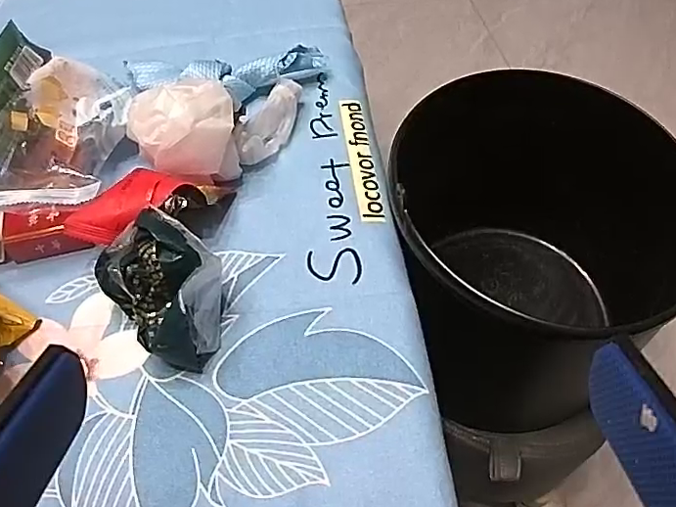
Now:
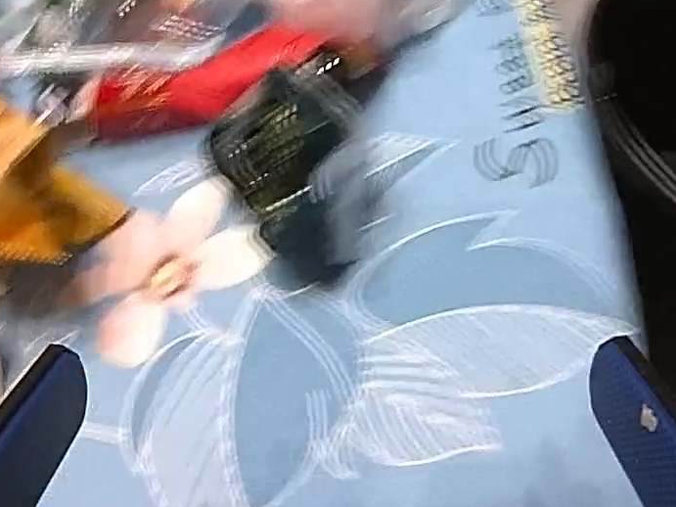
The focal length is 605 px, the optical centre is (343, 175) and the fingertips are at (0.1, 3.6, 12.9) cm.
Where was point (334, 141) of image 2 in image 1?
[191, 267]
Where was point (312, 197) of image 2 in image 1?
[180, 307]
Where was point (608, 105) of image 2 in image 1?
[404, 218]
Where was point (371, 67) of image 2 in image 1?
[221, 194]
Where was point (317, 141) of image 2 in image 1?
[178, 268]
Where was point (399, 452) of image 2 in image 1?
[261, 489]
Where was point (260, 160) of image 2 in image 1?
[137, 282]
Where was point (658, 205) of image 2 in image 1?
[442, 296]
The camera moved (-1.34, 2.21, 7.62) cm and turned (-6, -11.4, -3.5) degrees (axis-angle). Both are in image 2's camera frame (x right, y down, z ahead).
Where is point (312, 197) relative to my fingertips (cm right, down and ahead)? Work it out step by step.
In image 1: (180, 307)
Lens distortion: too large to triangulate
Depth by eye ≈ 19.8 cm
Right of the camera = (x - centre x) · depth / focal length = (312 - 343) · 19.8 / 605 = -1.0 cm
Down from the camera = (y - centre y) · depth / focal length = (197 - 175) · 19.8 / 605 = 0.7 cm
From the fingertips = (right, down, depth) - fingertips = (-1.0, 0.7, 19.8) - (0.1, 3.6, 12.9) = (-1.1, -2.9, 6.9) cm
Between the fingers? no
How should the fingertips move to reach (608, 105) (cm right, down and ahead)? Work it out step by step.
In image 1: (404, 218)
Lens distortion: too large to triangulate
Depth by eye ≈ 24.2 cm
Right of the camera ≈ 11.5 cm
Down from the camera ≈ -3.0 cm
From the fingertips = (right, down, depth) - fingertips = (11.5, -3.0, 24.2) - (0.1, 3.6, 12.9) = (11.4, -6.6, 11.3) cm
Between the fingers? no
